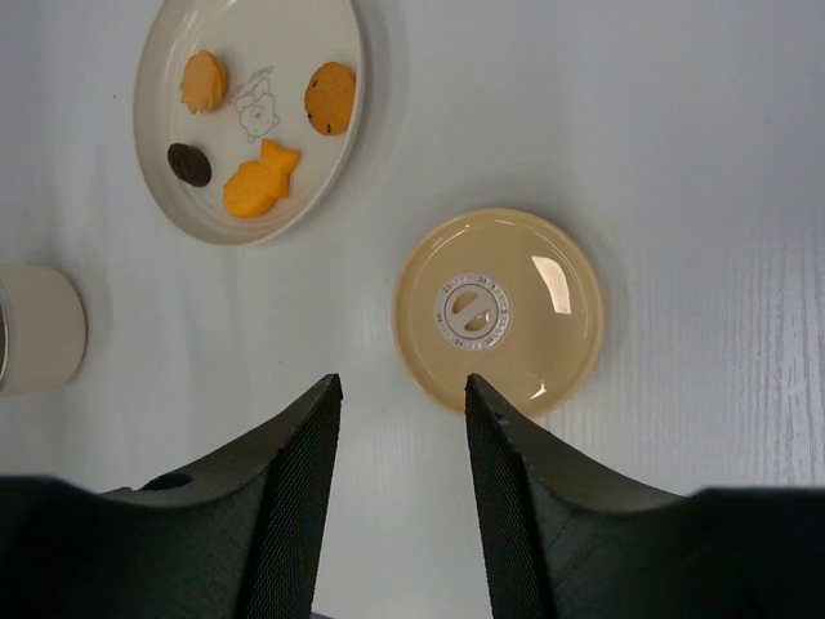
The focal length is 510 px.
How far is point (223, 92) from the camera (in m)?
0.36
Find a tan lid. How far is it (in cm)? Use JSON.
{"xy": [499, 297], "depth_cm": 26.9}
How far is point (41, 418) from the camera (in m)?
0.48
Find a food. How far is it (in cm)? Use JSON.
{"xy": [330, 90], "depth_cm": 30.9}
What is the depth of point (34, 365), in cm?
40.7
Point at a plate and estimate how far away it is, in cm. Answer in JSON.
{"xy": [271, 44], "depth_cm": 33.8}
